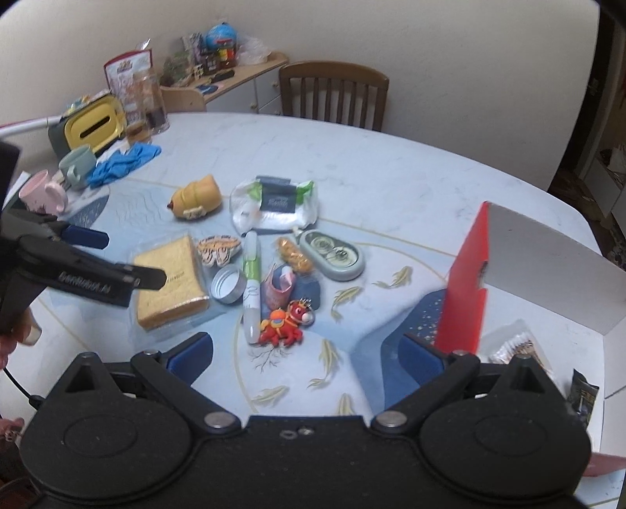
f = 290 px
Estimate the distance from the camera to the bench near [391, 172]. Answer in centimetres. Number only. 45.2
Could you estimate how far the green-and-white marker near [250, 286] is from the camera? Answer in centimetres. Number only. 29.5
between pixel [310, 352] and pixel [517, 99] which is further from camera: pixel [517, 99]
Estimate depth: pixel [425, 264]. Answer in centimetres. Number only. 32.9
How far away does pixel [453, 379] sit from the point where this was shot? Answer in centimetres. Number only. 7.2
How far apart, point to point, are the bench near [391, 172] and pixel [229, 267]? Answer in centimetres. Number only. 31.0
